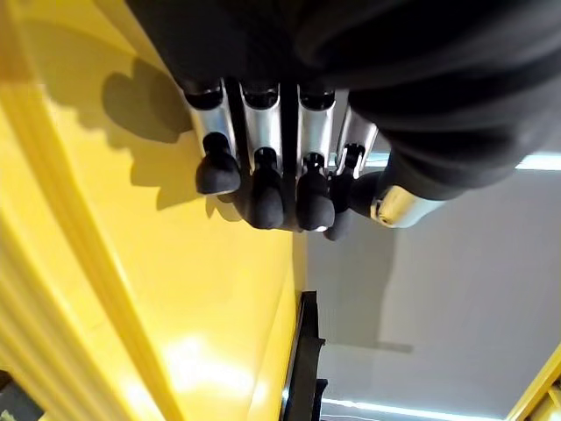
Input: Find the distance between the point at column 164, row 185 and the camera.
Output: 0.11 m
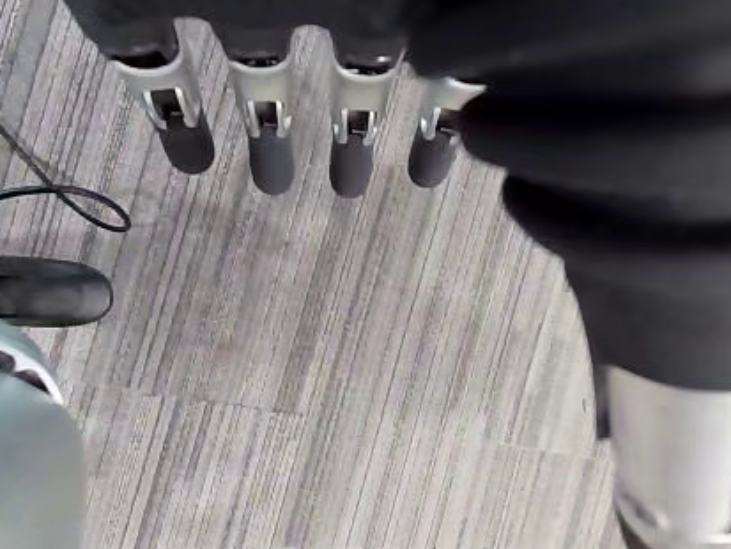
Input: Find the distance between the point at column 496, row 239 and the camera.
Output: 0.90 m
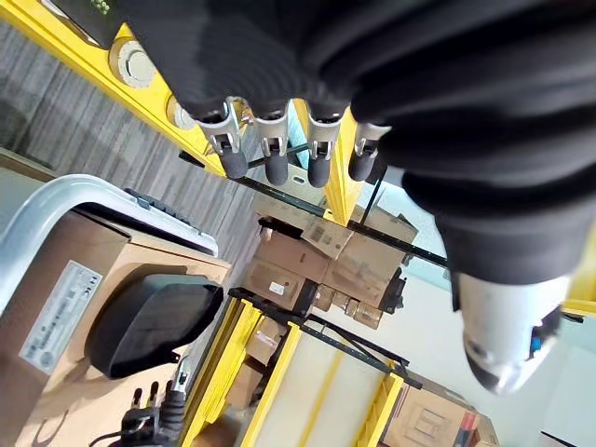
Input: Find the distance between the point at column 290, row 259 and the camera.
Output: 2.14 m
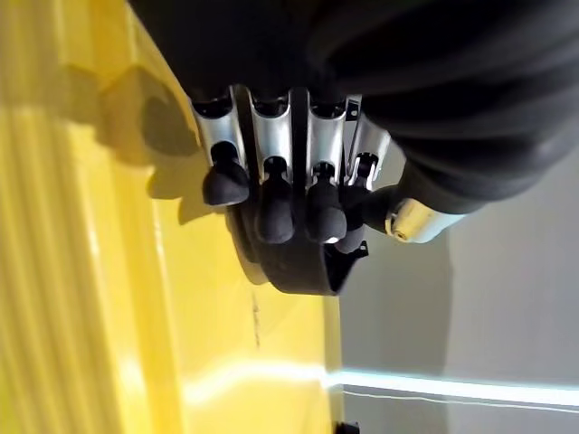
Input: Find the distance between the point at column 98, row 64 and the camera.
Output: 0.09 m
